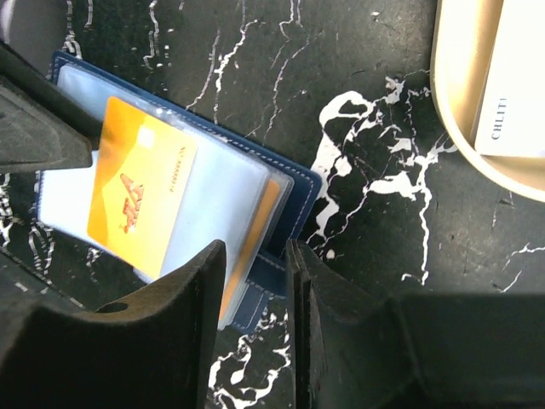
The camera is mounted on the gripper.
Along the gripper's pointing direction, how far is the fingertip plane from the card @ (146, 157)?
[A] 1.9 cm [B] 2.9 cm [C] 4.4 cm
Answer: [C] 4.4 cm
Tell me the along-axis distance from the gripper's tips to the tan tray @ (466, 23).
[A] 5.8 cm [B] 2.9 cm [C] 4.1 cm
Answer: [B] 2.9 cm
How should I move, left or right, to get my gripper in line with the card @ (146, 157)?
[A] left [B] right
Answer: [A] left
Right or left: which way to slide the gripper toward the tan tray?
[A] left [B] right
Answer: [B] right
